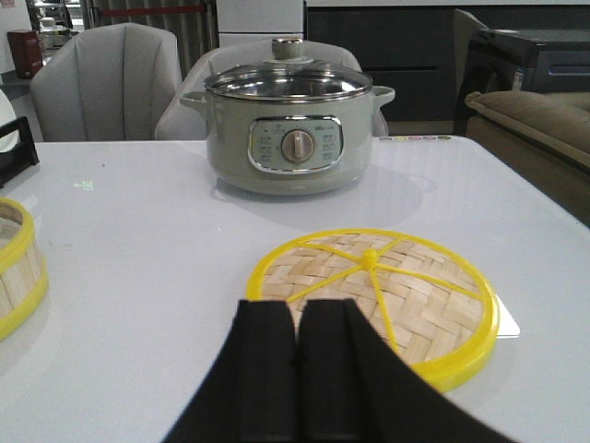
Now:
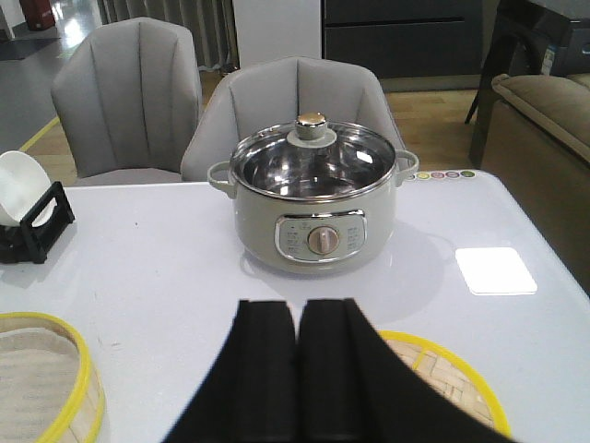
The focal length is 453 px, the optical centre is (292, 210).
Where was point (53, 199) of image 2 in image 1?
[17, 132]
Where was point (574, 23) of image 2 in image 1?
[540, 46]
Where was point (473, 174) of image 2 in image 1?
[449, 138]
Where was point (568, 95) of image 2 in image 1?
[538, 102]
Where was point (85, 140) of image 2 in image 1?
[61, 139]
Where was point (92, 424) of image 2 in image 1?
[30, 291]
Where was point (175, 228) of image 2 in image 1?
[144, 169]
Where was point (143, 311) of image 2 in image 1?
[102, 222]
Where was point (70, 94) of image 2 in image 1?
[50, 90]
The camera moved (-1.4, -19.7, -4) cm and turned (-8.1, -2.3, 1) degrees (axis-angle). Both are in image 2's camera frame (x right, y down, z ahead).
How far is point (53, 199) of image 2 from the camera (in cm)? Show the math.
In image 1: (17, 132)
Lens distortion: small
Corrected for the turn = (17, 132) rotated by (8.1, 2.3, -1) degrees = (31, 71)
Disparity in y = 71 - 199 = -128 px
Pixels from centre = 71 - 210 = -139 px
Depth = (focal length * move down - pixels from centre * move ahead) / disparity = (453 * (-19.7) - (-139) * (-4)) / (-128) = (-8924.1 - 556) / (-128) = -9480.1 / (-128) = 74.1 cm
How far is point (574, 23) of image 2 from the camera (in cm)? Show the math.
In image 1: (540, 46)
Lens distortion: small
Corrected for the turn = (540, 46) rotated by (8.1, 2.3, -1) degrees = (578, -41)
Disparity in y = -41 - 23 = -64 px
Pixels from centre = -41 - 210 = -251 px
Depth = (focal length * move down - pixels from centre * move ahead) / disparity = (453 * (-19.7) - (-251) * (-4)) / (-64) = (-8924.1 - 1004) / (-64) = -9928.1 / (-64) = 155.1 cm
